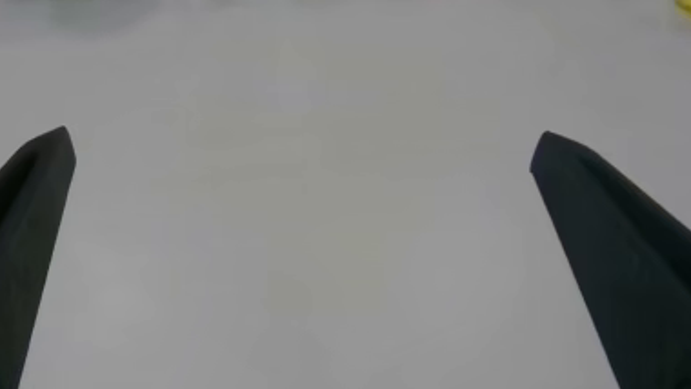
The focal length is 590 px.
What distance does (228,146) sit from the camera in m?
0.336

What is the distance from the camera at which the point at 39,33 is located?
1.341 ft

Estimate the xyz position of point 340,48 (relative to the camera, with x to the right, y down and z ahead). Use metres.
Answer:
(-0.004, -0.104, 0.415)

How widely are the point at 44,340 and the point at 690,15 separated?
1.598ft

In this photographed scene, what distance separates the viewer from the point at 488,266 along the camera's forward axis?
0.290m

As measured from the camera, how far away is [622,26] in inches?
17.92

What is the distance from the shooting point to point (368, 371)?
24.8cm

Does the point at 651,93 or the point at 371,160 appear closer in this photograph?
the point at 371,160

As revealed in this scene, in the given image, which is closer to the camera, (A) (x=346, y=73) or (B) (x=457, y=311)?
(B) (x=457, y=311)

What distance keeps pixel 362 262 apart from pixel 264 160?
3.40 inches

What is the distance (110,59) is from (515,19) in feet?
0.982

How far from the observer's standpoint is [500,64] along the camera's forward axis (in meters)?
0.410

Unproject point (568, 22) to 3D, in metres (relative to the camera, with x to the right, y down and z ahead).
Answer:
(0.161, -0.127, 0.454)

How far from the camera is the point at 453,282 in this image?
28.3 centimetres

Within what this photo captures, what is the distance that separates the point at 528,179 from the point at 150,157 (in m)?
0.210

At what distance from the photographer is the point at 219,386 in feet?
0.775

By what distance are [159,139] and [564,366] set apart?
0.237m

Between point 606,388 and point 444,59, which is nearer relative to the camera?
point 606,388

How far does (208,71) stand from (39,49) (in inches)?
5.11

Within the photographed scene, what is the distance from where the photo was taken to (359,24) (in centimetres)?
43.9

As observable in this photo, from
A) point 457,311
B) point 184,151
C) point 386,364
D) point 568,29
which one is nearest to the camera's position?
point 386,364

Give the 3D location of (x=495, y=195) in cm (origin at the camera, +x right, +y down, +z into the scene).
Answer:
(7.7, 0.0, 32.4)

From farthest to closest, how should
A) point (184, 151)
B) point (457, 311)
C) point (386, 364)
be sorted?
point (184, 151) > point (457, 311) > point (386, 364)
